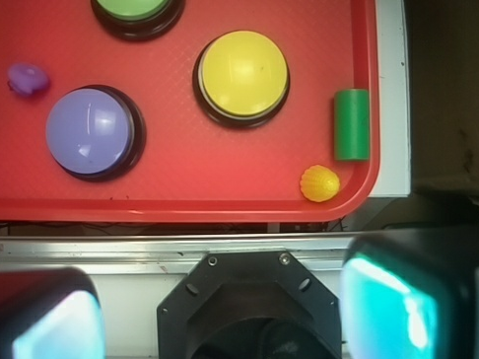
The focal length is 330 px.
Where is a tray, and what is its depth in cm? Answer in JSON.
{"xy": [171, 190], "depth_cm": 30.3}
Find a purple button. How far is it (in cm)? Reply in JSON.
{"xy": [92, 132], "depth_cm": 27.0}
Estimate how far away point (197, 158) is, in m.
0.305
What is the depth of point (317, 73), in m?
0.313
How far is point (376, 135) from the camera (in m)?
0.297
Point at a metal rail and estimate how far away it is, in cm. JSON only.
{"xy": [152, 250], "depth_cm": 29.5}
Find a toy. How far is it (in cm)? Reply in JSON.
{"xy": [26, 79], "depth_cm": 27.9}
